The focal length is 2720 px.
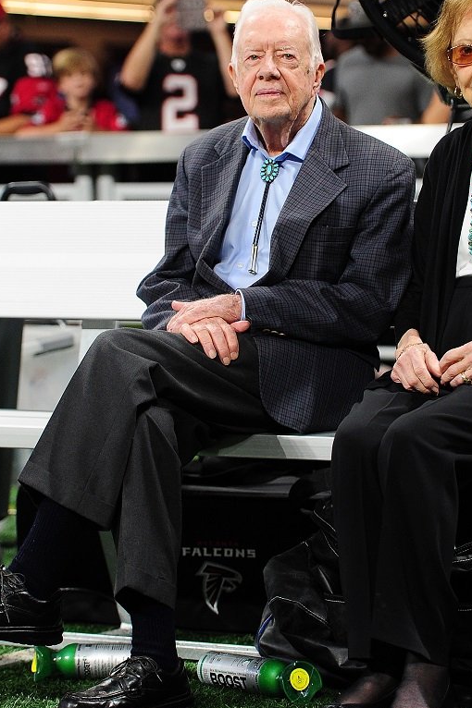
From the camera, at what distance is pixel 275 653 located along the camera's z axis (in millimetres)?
5352

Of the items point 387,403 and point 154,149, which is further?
point 154,149

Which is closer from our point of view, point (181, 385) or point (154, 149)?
point (181, 385)

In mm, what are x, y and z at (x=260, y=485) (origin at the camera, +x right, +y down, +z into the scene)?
(56, 302, 6229)

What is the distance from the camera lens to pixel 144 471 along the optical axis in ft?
16.6

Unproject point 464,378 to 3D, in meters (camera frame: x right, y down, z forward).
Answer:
(0.43, 0.05, 5.12)

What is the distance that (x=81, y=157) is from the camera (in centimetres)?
1194

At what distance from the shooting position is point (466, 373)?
512cm

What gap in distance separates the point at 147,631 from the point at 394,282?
107cm

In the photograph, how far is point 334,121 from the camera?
19.9ft

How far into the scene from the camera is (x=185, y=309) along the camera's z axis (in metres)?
5.73

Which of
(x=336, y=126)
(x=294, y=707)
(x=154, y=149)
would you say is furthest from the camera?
(x=154, y=149)

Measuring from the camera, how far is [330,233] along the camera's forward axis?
5.74m

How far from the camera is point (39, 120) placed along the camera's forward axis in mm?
15011

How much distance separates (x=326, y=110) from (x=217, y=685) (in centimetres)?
146

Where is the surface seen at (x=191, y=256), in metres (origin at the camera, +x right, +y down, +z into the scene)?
(-0.10, -0.22, 6.13)

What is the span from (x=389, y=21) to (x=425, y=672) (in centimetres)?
185

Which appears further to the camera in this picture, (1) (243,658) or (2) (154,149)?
(2) (154,149)

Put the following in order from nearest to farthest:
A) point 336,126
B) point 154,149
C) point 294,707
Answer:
point 294,707
point 336,126
point 154,149

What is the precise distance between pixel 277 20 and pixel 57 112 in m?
9.30

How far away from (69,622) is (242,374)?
1213 mm

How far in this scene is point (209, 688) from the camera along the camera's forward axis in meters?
5.38

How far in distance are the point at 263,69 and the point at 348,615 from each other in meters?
1.49
